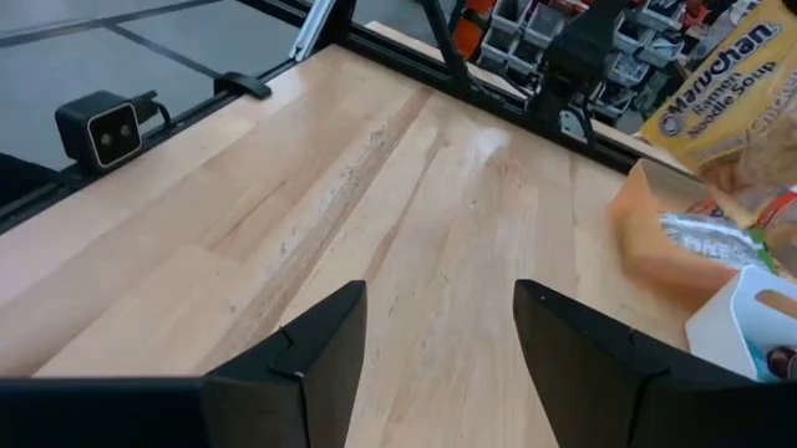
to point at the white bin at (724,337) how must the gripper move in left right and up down Right by 27.3 cm, down by 16.0 cm
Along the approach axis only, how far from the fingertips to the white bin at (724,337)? 19.7 cm
